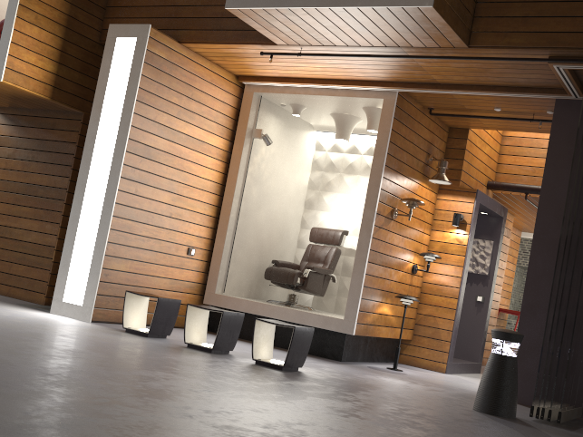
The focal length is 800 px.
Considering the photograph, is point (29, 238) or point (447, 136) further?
point (447, 136)

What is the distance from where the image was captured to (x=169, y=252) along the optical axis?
354 inches

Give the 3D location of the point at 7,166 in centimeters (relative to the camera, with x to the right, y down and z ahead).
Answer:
(-339, -62, 976)

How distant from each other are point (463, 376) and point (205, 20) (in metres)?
5.21

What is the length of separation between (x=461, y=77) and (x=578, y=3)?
1549 millimetres

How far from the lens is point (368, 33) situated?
23.6ft

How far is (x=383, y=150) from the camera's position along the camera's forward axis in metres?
8.70

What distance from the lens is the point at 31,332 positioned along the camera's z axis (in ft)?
20.9

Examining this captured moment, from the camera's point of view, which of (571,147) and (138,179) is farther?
(138,179)

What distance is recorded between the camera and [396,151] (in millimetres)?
8924

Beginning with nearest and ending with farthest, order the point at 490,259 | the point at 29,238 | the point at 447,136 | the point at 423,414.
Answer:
the point at 423,414 → the point at 29,238 → the point at 447,136 → the point at 490,259

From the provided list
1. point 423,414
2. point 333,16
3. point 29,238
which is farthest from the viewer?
point 29,238

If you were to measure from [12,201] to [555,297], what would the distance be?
631 cm

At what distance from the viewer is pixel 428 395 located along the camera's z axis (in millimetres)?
6925

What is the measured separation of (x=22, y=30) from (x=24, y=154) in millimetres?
1738

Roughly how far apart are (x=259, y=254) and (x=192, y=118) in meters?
2.08

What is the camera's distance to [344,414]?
4978 mm

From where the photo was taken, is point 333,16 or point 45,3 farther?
point 45,3

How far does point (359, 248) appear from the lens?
8.66m

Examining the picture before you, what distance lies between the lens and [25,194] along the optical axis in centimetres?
953

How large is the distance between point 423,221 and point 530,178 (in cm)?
208

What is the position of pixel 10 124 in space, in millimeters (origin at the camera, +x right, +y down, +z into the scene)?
(-3383, -1129, 9851)

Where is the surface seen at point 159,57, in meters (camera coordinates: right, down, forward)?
(-1.38, -1.68, 8.48)
